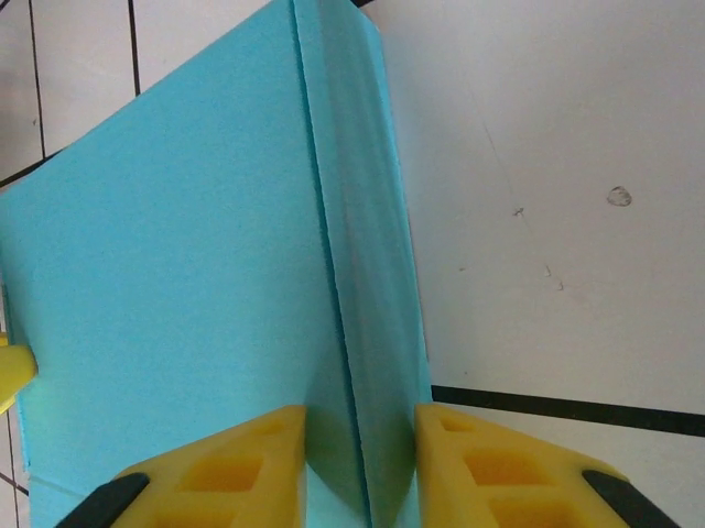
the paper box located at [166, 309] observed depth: 12.6 centimetres
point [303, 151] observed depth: 9.0 centimetres
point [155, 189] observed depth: 12.4 centimetres
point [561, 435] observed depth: 8.9 centimetres
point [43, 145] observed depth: 23.4 centimetres
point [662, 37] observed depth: 7.5 centimetres
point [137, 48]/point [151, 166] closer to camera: Point [151, 166]
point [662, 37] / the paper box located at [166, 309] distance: 13.0 centimetres
